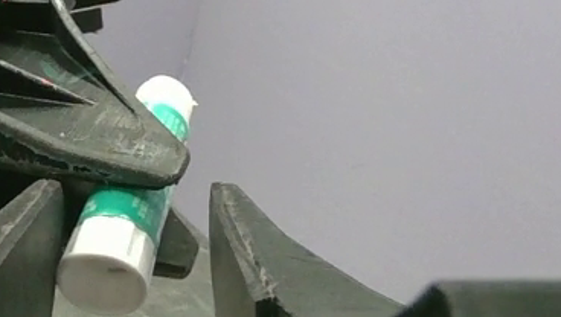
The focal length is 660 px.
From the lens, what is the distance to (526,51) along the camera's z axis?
664mm

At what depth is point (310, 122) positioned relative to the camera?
0.83 metres

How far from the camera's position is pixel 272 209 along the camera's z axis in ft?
2.92

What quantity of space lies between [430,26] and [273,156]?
10.41 inches

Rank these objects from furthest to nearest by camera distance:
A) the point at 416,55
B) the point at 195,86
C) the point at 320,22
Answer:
the point at 195,86, the point at 320,22, the point at 416,55

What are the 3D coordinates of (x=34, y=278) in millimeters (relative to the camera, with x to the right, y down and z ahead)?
(-43, 21, 111)

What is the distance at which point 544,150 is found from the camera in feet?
2.19

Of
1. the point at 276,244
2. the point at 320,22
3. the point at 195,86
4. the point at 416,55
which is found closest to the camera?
the point at 276,244

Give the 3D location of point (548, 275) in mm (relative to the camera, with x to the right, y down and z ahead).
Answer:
(245, 108, 681)

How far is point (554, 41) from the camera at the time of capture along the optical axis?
648 mm

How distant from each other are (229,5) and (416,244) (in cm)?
39.4

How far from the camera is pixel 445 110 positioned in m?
0.72

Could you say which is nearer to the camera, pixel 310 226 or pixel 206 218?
pixel 310 226

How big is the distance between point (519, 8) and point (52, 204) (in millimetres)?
617

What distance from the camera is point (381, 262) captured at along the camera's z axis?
792mm

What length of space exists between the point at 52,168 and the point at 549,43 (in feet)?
1.95

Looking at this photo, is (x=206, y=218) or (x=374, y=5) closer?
(x=374, y=5)

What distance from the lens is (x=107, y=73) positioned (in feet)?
0.57

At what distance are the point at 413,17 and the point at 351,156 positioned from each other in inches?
6.85

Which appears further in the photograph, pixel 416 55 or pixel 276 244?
pixel 416 55

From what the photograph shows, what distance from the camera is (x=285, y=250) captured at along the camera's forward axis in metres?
0.10

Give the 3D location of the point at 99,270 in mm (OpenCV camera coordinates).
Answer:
(-37, 23, 133)

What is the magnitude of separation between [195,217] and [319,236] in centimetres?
22.3
